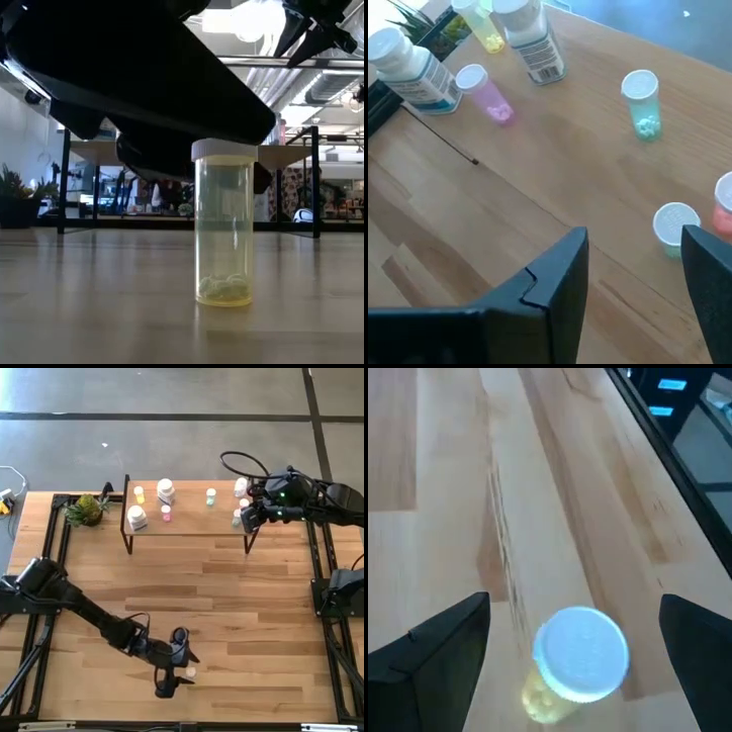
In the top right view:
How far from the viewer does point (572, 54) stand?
34.9 cm

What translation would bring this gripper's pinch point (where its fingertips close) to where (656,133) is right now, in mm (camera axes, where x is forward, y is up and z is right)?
(162, 61, 61)

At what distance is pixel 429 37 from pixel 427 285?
36.9 cm

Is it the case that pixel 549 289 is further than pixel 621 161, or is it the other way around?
pixel 621 161

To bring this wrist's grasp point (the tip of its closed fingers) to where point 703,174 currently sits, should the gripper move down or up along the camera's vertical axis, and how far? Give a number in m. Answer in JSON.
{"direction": "up", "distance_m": 0.025}

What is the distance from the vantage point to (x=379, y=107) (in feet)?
2.101

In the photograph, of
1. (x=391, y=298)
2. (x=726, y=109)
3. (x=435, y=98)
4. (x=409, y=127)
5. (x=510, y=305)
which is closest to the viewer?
(x=510, y=305)

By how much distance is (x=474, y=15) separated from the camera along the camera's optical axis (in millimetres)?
352

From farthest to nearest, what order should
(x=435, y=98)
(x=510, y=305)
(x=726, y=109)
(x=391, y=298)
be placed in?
(x=391, y=298), (x=435, y=98), (x=726, y=109), (x=510, y=305)

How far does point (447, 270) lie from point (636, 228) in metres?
0.311

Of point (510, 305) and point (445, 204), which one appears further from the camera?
point (445, 204)

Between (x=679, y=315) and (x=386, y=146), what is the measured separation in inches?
21.18

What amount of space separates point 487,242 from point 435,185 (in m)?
0.139

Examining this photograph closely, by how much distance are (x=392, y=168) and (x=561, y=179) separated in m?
0.394

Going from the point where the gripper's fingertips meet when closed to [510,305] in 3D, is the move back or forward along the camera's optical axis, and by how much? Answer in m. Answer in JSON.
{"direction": "back", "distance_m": 0.046}

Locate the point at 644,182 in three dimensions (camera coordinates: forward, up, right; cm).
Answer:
(26.1, 0.0, 7.8)

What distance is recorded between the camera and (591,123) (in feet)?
0.996

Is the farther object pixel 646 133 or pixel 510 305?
pixel 646 133

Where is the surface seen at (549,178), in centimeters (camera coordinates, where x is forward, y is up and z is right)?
(29.6, 0.3, 0.1)

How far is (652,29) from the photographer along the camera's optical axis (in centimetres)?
156.4

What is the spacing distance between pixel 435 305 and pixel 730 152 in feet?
1.324

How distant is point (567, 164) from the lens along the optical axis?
0.295 metres

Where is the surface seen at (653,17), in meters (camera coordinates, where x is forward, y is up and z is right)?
(1.595, 0.834, 0.523)

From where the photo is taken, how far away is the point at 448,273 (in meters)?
0.467

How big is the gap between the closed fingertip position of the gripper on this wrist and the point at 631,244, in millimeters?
146

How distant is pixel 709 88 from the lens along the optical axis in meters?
0.273

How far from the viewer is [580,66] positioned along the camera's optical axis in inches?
13.33
